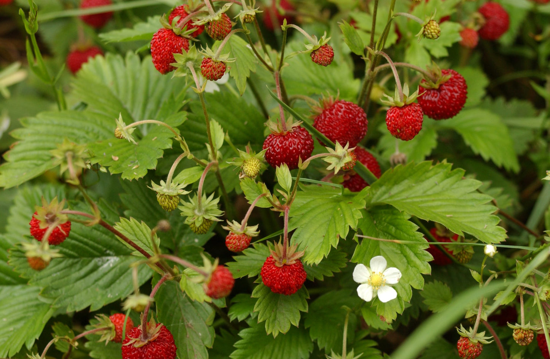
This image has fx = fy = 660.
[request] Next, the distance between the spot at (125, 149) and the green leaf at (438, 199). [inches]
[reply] 3.6in
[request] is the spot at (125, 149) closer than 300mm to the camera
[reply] yes
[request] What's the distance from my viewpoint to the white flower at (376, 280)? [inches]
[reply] 6.6in
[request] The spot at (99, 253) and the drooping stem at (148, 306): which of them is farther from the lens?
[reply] the spot at (99, 253)
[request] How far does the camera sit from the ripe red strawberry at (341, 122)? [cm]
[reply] 18.1cm
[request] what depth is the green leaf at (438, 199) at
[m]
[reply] 0.184m
